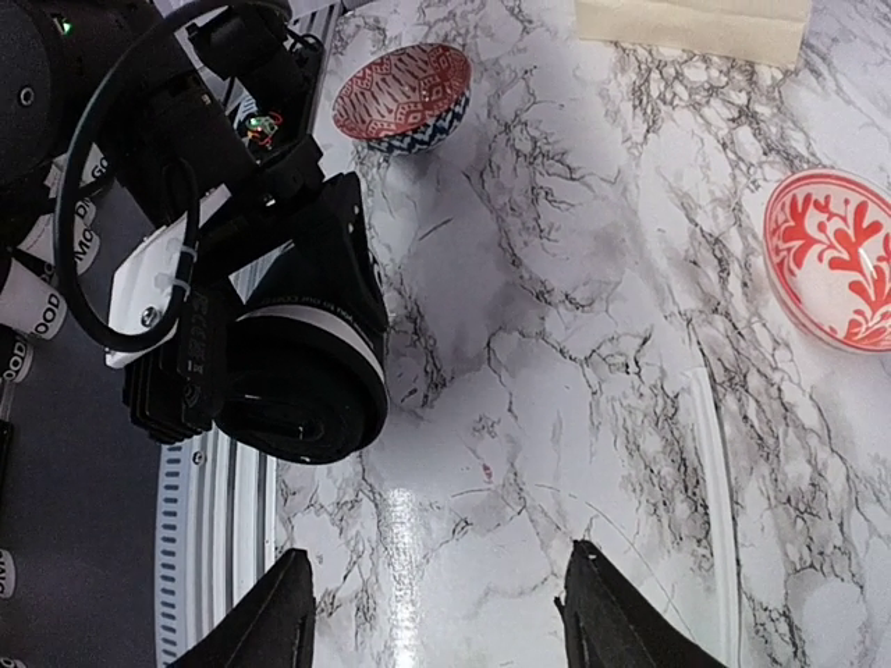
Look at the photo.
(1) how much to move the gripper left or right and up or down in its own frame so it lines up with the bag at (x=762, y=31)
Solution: right: 10.8 in; up: 7.5 in
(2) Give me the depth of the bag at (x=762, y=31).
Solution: about 11.1 in
